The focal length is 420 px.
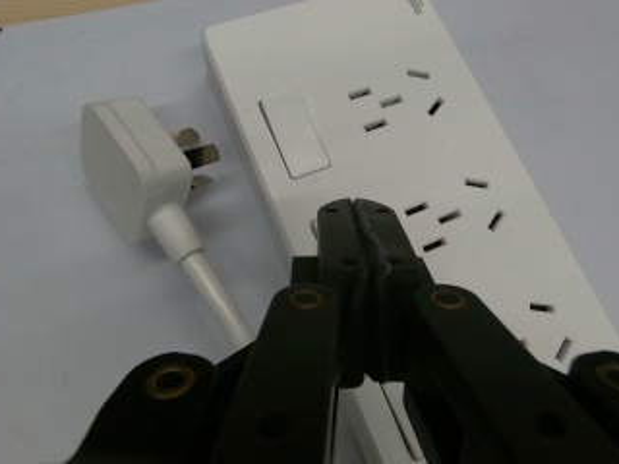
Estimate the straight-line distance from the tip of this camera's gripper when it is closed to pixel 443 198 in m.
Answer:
0.041

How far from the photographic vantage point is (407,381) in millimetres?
79

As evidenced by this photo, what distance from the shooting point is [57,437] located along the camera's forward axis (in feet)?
0.422

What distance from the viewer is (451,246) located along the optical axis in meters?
0.130

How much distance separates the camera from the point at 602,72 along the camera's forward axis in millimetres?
186

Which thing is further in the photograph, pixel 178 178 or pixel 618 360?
pixel 178 178

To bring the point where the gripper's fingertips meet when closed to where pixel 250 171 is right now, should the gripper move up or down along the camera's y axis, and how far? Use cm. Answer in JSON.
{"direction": "up", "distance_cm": 2.8}

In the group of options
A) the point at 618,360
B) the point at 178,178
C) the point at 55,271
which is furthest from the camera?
the point at 55,271

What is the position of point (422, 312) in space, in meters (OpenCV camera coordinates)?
(0.019, 0.013, 0.070)

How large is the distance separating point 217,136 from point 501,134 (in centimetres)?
10.3

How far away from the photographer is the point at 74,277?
0.464ft

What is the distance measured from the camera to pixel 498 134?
0.143 m

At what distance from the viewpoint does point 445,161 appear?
138mm

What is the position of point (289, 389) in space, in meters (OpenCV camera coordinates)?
(-0.003, 0.021, 0.055)

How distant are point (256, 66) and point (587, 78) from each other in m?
0.151

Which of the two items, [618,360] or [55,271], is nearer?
[618,360]

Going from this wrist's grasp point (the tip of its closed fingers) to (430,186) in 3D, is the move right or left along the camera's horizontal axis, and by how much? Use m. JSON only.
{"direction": "right", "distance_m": 0.025}

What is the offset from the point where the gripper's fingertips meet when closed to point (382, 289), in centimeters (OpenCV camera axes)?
(0.0, 0.3, -3.5)

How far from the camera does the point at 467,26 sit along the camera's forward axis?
186 mm

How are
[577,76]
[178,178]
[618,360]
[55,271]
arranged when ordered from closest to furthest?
[618,360] < [178,178] < [55,271] < [577,76]

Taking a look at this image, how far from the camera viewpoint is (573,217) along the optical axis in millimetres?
164

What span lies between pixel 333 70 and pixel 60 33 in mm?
109

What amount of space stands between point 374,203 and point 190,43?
0.116 m

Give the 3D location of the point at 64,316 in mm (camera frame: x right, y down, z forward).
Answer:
(-79, 27, 138)

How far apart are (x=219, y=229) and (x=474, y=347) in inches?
4.21

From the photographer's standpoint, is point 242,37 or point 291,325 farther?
point 242,37

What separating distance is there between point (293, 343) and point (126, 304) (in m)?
0.097
